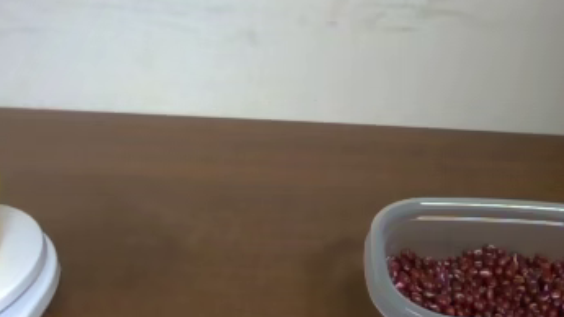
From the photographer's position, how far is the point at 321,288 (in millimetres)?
369

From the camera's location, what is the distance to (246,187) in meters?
0.497

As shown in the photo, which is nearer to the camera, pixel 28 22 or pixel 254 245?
pixel 254 245

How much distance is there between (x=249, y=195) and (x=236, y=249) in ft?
0.264

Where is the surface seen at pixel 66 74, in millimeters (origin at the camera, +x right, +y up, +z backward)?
(-249, 97, -637)

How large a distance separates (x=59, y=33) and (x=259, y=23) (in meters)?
0.225

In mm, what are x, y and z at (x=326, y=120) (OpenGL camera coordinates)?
(53, 45, -631)

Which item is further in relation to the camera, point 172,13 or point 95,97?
point 95,97

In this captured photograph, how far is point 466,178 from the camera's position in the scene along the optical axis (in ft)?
1.682

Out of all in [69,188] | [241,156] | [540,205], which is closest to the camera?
[540,205]

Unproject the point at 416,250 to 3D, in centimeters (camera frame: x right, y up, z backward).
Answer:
(8.6, -5.9, -33.3)

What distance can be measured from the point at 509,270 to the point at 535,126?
35.1 cm

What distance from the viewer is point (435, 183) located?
1.648ft

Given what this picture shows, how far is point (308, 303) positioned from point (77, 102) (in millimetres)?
425

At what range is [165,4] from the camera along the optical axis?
588mm

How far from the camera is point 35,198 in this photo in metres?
0.477

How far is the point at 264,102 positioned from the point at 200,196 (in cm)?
18.8

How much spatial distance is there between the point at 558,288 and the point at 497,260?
0.124 ft

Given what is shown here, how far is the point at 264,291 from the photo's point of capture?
368mm

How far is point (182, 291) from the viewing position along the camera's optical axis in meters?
0.368

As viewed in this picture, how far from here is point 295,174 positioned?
0.518 metres

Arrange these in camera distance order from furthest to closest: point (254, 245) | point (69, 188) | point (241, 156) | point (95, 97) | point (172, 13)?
point (95, 97) > point (172, 13) > point (241, 156) > point (69, 188) > point (254, 245)

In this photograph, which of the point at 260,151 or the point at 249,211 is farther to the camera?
the point at 260,151
